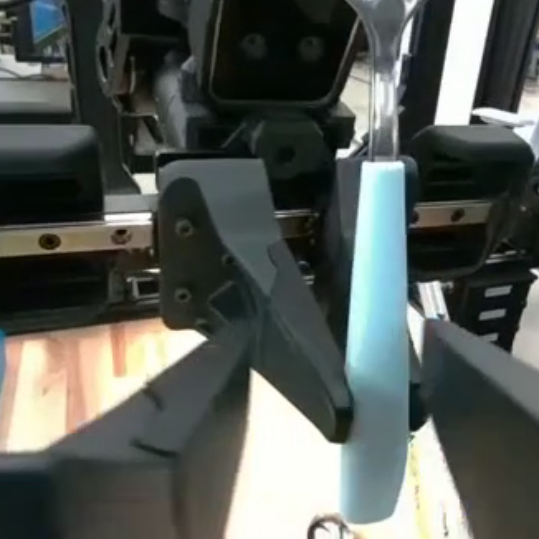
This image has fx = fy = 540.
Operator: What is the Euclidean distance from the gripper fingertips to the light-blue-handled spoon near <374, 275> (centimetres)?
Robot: 1.5 centimetres
